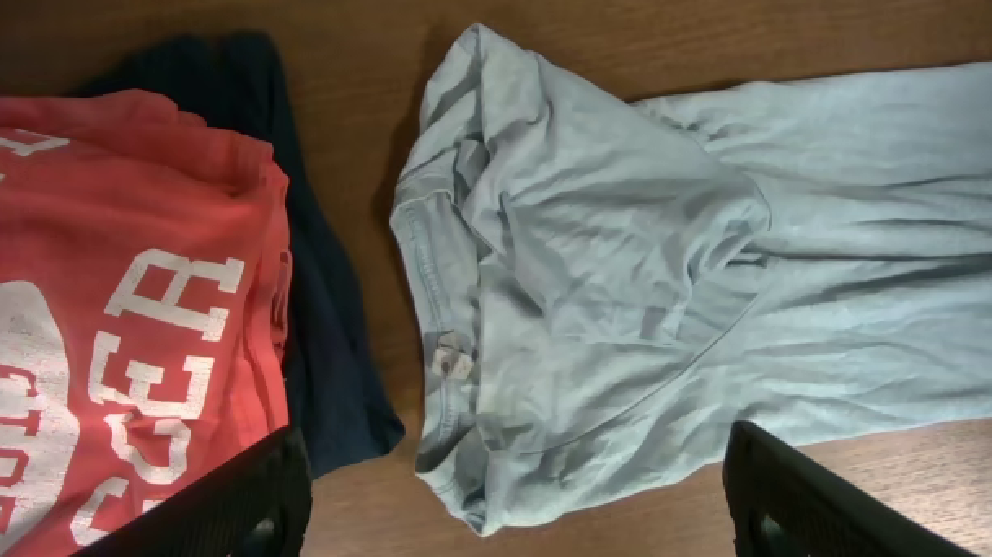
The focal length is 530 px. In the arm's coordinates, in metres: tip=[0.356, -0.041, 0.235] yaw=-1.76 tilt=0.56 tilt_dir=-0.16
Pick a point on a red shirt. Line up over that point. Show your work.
Red shirt: pixel (111, 297)
Spot straight below the gripper: (526, 360)
Gap right in the image ≈ -0.178 m
Gap up in the image ≈ 0.032 m
Image right, in the arm's axes = (cos(yaw), sin(yaw)) = (cos(-1.76), sin(-1.76)) = (-0.188, -0.982)
Image up, in the arm's axes = (-sin(yaw), cos(yaw)) = (0.982, -0.188)
Move = gap right × image right + gap up × image up = -0.178 × (-0.188, -0.982) + 0.032 × (0.982, -0.188) = (0.065, 0.169) m
New position = tip + move = (0.356, -0.041) + (0.065, 0.169) = (0.421, 0.128) m
Distance to move = √(0.065² + 0.169²) = 0.181 m
Lined up to begin with (within 0.02 m)? 0.181 ≥ 0.02, so no
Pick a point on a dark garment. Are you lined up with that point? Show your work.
Dark garment: pixel (324, 362)
Spot straight below the gripper: (526, 360)
Gap right in the image ≈ -0.109 m
Gap up in the image ≈ 0.001 m
Image right, in the arm's axes = (cos(yaw), sin(yaw)) = (cos(-1.76), sin(-1.76)) = (-0.188, -0.982)
Image up, in the arm's axes = (-sin(yaw), cos(yaw)) = (0.982, -0.188)
Move = gap right × image right + gap up × image up = -0.109 × (-0.188, -0.982) + 0.001 × (0.982, -0.188) = (0.021, 0.107) m
New position = tip + move = (0.356, -0.041) + (0.021, 0.107) = (0.377, 0.066) m
Distance to move = √(0.021² + 0.107²) = 0.109 m
Lined up (within 0.02 m)? 0.109 ≥ 0.02, so no
